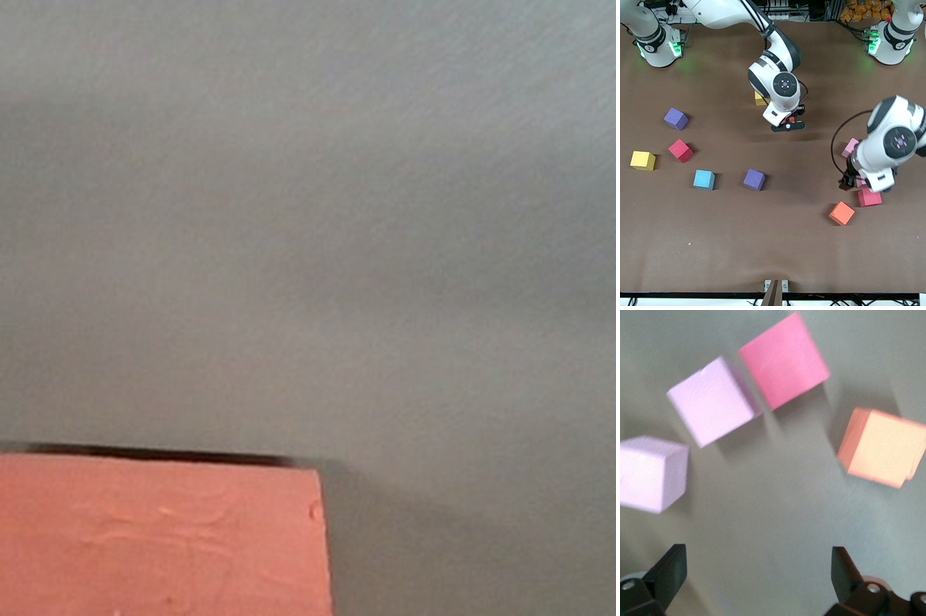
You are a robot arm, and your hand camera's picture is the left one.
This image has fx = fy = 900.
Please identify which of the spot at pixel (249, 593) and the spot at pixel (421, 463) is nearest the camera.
spot at pixel (249, 593)
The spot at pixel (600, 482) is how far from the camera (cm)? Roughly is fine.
19
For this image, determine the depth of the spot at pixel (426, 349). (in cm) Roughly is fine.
18
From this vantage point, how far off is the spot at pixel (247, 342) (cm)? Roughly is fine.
17
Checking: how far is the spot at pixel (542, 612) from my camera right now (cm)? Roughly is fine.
20
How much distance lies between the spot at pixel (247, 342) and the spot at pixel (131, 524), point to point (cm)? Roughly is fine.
4
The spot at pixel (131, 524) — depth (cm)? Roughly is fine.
15
